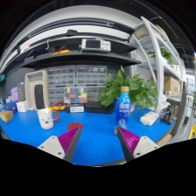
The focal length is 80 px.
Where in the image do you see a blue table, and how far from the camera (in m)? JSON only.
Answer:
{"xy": [96, 131], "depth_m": 0.350}

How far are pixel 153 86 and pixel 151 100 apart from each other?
181 mm

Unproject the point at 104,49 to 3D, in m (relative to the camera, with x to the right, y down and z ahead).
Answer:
(0.043, -0.345, 0.469)

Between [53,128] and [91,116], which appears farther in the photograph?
[91,116]

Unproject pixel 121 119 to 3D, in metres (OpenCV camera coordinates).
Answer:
(0.097, 0.090, 0.295)

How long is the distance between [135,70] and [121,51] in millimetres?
316

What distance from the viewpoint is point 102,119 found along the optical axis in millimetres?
475

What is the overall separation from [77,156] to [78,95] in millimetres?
486

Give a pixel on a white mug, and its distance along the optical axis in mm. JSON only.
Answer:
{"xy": [48, 117], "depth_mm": 311}

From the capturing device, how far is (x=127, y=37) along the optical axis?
31.37 inches

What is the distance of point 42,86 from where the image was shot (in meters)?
0.499

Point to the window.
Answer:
[190,79]

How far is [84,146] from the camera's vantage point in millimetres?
248

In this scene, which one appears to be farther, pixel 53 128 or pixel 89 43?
pixel 89 43

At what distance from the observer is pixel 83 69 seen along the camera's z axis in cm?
63.6

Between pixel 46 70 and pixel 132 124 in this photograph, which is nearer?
pixel 132 124

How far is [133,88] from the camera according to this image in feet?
1.096

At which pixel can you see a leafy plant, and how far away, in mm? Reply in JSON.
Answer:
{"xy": [137, 86], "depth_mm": 354}

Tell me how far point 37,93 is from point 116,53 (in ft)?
3.197

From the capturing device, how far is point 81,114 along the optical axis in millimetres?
529

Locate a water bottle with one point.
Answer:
(123, 107)

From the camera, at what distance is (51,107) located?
0.540 m
